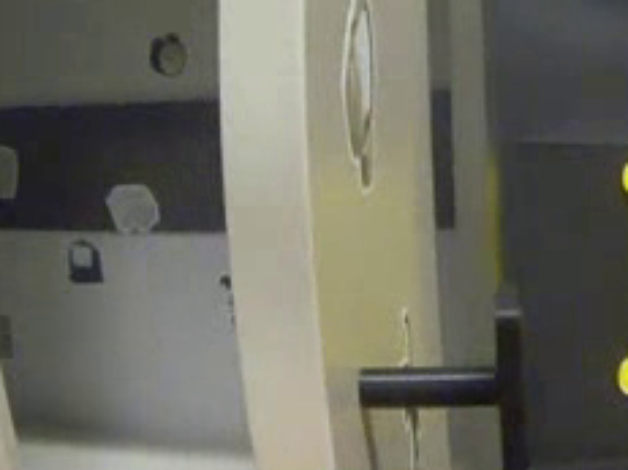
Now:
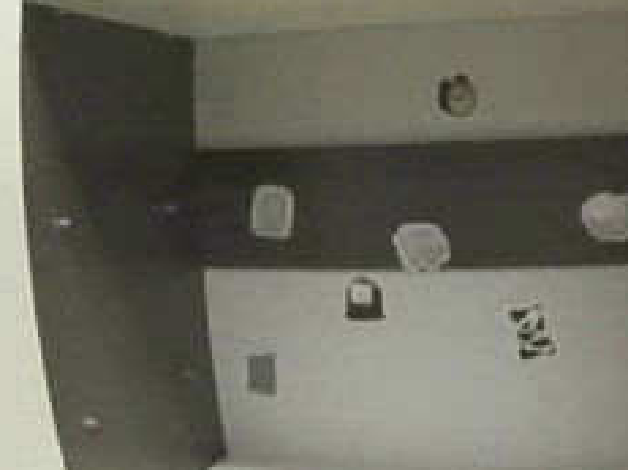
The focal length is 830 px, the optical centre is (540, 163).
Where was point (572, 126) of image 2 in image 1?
hidden
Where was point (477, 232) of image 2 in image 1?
[184, 195]
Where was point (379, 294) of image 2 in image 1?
[97, 257]
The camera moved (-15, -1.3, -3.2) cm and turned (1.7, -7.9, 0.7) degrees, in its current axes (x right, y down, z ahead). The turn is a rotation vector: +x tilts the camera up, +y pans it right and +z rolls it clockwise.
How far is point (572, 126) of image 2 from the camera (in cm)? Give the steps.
Match in image 1: hidden, so can't triangulate
Depth ~ 63.9 cm
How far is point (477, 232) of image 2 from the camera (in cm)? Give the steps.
Match in image 1: (184, 195)
Lens distortion: too large to triangulate
Depth ~ 64.7 cm
